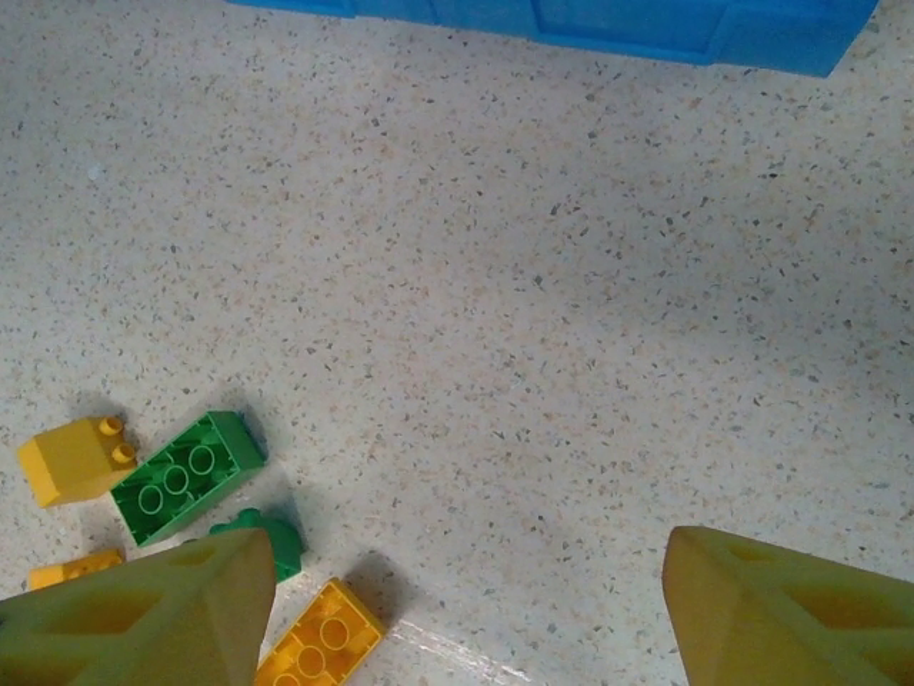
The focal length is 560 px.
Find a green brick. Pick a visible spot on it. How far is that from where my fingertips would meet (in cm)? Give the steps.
Where the fingertips would meet: pixel (467, 556), depth ≈ 9.3 cm
Green brick: pixel (214, 456), depth ≈ 24.6 cm
Forward = object depth - fingertip depth = 24.6 - 9.3 = 15.3 cm
Right of the fingertips ≈ -10.9 cm
Down from the fingertips ≈ 1.3 cm
Straight-line distance = √(forward² + right² + down²) = √(15.3² + (-10.9)² + 1.3²) = 18.8 cm
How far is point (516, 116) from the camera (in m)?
0.251
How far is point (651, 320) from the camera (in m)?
0.229
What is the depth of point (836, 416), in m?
0.210
